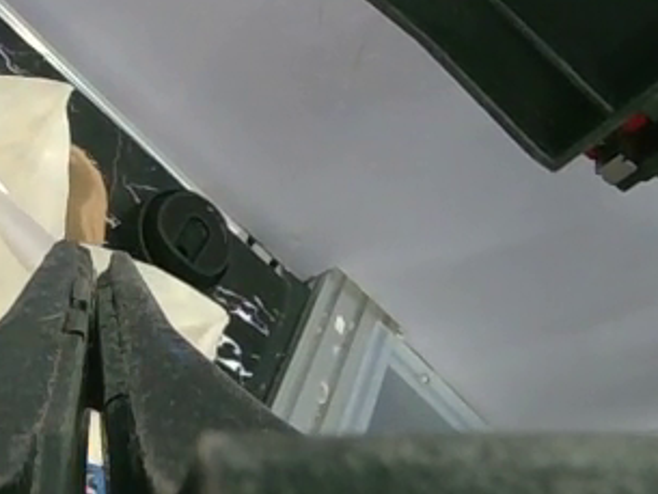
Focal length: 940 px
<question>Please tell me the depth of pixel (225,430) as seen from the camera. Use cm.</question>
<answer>7.8 centimeters.</answer>
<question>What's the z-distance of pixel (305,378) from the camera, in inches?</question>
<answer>31.8 inches.</answer>
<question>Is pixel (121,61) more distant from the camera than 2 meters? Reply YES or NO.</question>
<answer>NO.</answer>
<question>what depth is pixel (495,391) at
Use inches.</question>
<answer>36.2 inches.</answer>
